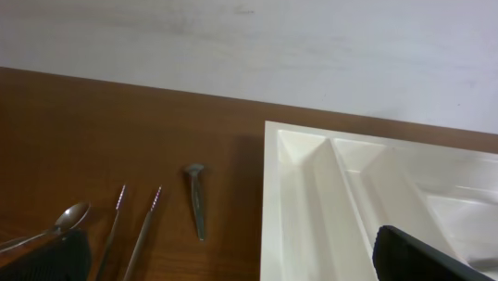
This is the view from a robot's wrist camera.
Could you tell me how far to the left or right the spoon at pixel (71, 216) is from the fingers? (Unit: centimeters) 16.6 cm left.
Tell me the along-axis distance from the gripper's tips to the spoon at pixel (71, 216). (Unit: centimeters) 16.7 cm.
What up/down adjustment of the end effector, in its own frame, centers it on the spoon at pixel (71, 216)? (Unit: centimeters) 13.5 cm down.
